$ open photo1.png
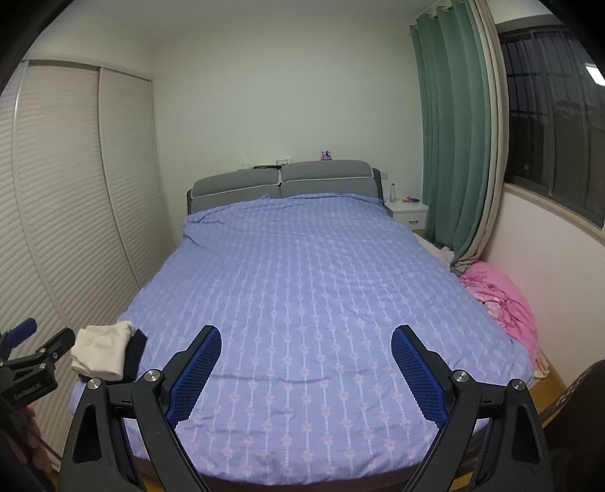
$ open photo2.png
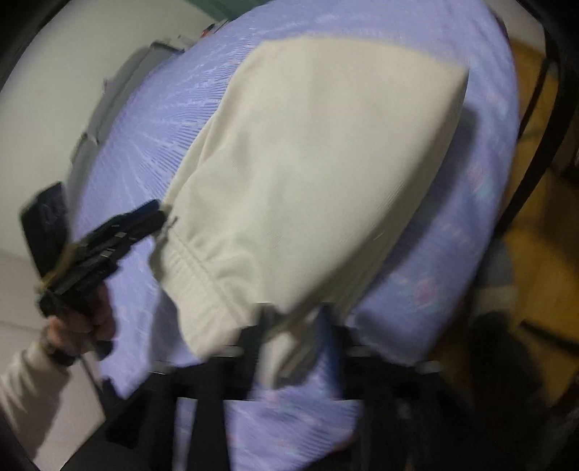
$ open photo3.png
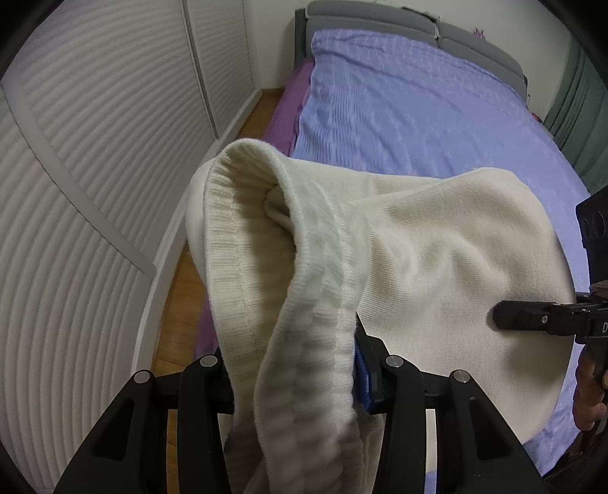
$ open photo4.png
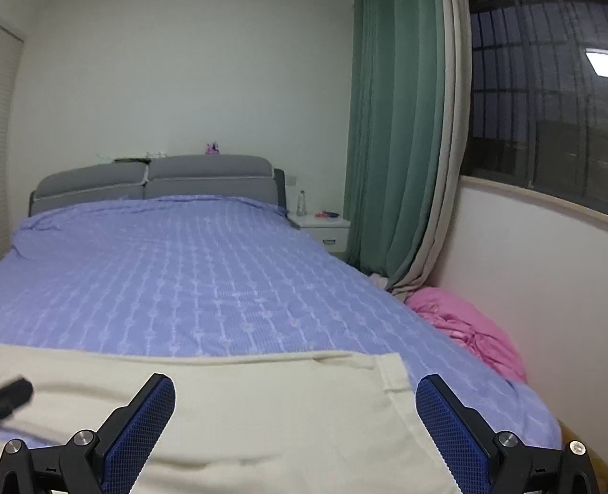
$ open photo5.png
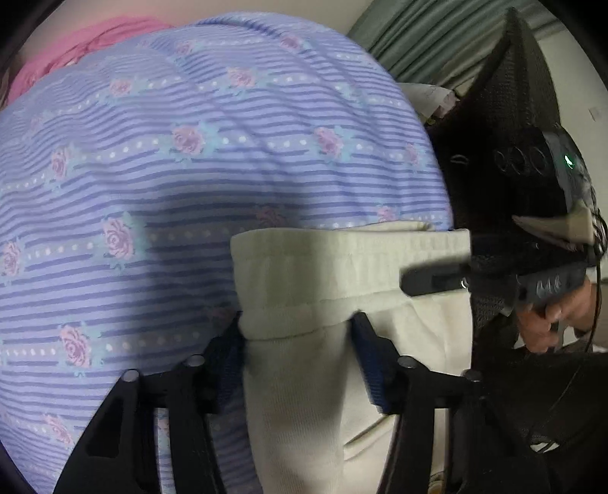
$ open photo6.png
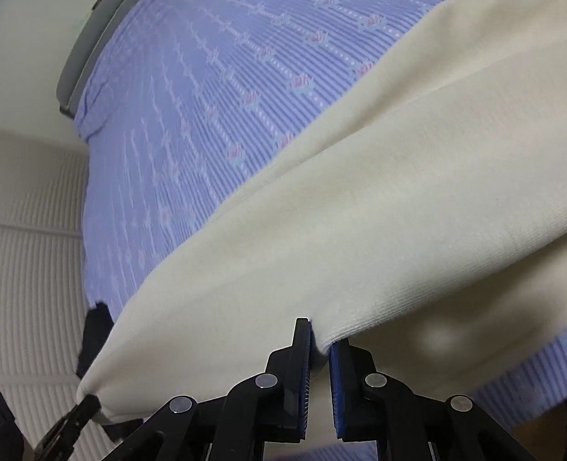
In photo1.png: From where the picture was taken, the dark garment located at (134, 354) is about 64 centimetres away.
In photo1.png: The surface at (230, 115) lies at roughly 198 centimetres from the camera.
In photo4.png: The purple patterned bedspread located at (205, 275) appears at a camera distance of 84 centimetres.
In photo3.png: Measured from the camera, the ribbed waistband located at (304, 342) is 7 centimetres away.
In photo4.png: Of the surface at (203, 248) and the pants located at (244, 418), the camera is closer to the pants located at (244, 418).
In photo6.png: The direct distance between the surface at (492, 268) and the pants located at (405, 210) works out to 5 centimetres.
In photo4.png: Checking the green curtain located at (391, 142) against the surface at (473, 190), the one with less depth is the surface at (473, 190).
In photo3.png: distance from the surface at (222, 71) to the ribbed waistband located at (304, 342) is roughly 159 centimetres
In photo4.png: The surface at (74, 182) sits 152 centimetres from the camera.
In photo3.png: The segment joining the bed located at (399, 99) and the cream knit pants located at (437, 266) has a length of 66 centimetres.
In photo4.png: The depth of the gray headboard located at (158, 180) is 174 centimetres.
